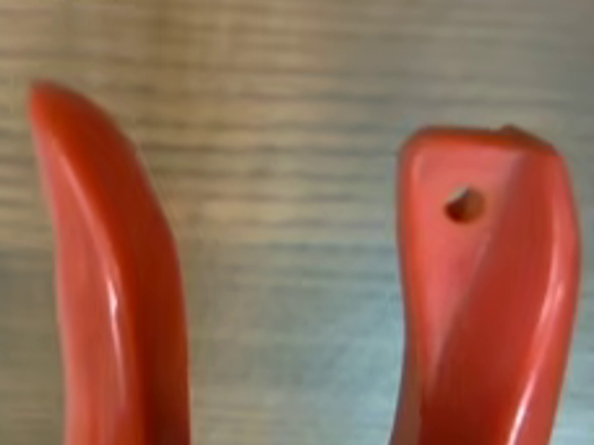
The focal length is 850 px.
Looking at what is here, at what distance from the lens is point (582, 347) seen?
0.142 meters

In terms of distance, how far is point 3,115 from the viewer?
0.356 ft

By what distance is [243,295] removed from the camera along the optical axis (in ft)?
0.418

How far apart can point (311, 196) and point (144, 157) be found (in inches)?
0.96

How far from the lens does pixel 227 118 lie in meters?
0.115

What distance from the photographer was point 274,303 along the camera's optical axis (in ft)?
0.423

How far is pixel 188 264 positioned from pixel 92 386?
4.4 cm

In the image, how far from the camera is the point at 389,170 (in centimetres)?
12.3

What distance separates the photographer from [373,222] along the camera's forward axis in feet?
0.413

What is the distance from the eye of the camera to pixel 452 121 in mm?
122

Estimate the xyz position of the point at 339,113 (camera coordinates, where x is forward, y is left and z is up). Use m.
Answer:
(0.118, -0.005, 0.015)

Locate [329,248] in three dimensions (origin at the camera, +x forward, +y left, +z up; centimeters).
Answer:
(12.7, -0.4, -0.4)

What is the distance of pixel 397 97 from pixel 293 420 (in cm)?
5.5

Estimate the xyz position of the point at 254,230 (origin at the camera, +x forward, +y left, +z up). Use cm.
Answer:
(12.3, 0.6, -0.1)

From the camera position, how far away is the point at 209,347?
13.0 centimetres
